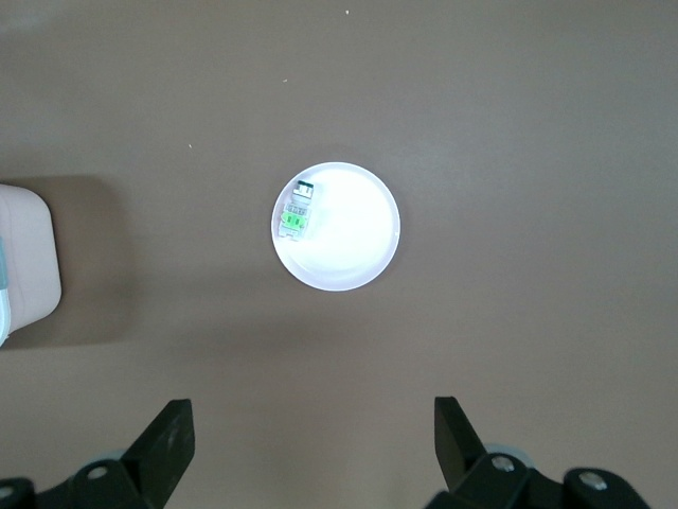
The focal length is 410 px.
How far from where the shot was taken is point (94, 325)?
0.629 meters

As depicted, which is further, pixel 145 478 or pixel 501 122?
pixel 501 122

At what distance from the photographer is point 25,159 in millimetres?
604

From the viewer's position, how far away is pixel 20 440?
650mm

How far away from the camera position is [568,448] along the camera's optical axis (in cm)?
63.1

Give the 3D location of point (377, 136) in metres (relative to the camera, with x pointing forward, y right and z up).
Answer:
(0.591, 0.052, 0.173)

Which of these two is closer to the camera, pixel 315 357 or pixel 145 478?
pixel 145 478

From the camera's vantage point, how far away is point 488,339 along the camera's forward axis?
0.617 metres

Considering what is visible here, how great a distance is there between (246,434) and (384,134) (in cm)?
50.4

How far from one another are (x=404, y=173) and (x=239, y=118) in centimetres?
25.1

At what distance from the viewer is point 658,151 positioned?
0.584 m

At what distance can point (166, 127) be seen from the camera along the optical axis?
1.956ft

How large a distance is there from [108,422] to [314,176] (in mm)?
505

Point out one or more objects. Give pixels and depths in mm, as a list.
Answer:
- pink plate (350, 245): 606 mm

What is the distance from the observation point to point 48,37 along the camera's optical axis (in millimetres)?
587

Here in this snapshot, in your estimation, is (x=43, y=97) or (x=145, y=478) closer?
(x=145, y=478)

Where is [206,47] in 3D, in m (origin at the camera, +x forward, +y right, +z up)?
(0.583, -0.194, 0.299)

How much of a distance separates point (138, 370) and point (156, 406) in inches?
2.51
